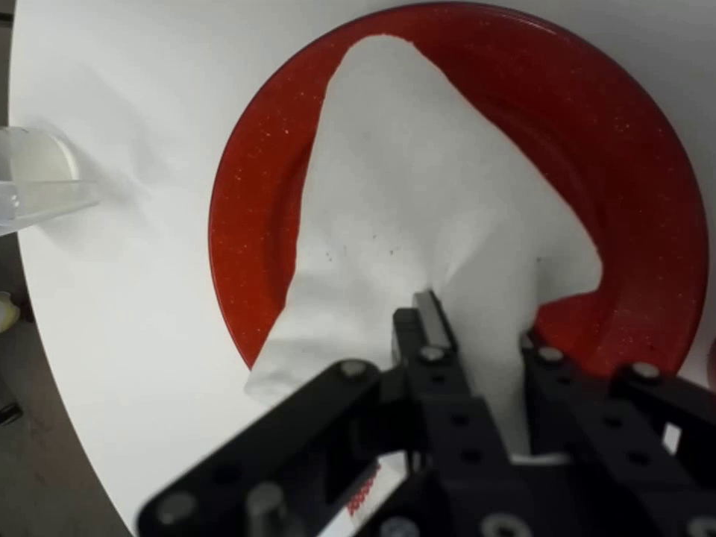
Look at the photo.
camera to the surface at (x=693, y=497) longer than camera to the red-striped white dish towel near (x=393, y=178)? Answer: Nope.
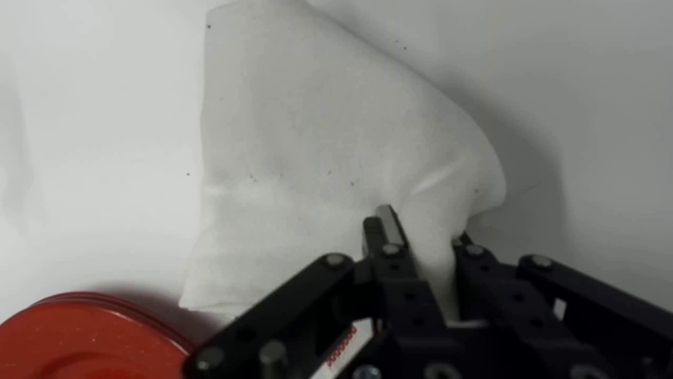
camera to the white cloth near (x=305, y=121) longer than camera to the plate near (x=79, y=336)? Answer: Nope.
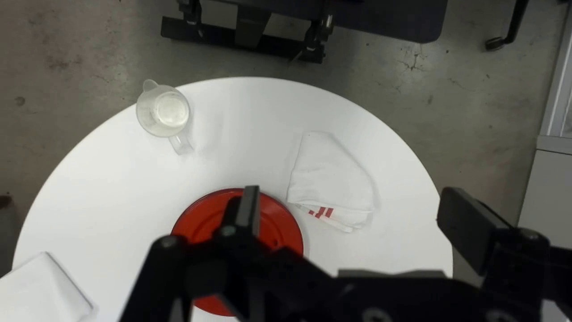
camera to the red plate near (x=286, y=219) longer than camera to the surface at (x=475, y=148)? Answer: Nope.
